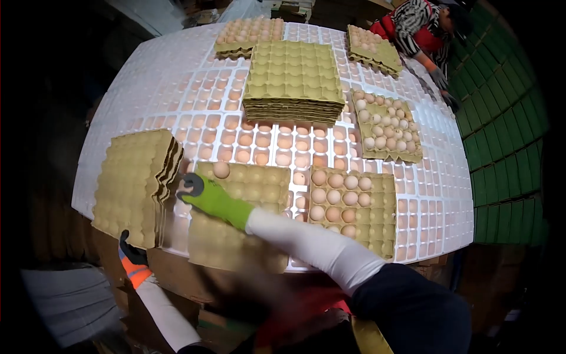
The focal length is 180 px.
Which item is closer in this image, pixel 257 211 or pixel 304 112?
pixel 257 211

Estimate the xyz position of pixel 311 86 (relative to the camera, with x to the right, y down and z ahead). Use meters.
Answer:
(0.091, -0.251, 0.452)

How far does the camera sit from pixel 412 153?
1.756ft

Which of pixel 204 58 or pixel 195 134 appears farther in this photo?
pixel 204 58

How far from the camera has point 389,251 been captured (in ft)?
1.474

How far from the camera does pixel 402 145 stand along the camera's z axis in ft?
1.748

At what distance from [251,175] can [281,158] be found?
0.129 m

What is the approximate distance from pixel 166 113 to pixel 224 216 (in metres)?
0.535

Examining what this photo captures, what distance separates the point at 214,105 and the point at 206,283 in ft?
4.033

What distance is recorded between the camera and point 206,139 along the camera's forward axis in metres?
0.567

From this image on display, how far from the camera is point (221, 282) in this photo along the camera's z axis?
111.5 cm

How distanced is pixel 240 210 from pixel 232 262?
0.200 metres

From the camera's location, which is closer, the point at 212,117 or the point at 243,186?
the point at 243,186

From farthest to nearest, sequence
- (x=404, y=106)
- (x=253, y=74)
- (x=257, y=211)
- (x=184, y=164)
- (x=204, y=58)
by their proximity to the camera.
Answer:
1. (x=204, y=58)
2. (x=404, y=106)
3. (x=184, y=164)
4. (x=253, y=74)
5. (x=257, y=211)

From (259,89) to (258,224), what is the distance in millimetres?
350

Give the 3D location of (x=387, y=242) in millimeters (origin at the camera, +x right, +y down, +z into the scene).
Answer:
(334, 201, 458)

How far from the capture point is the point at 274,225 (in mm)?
312

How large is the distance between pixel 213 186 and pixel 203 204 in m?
0.042

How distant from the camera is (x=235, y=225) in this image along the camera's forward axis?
32.3cm

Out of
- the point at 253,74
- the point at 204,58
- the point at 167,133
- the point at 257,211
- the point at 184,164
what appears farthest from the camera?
the point at 204,58

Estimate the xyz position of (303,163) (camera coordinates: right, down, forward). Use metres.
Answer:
(0.079, -0.043, 0.589)

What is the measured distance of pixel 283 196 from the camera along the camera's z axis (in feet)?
1.656

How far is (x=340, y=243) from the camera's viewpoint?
28.1 centimetres
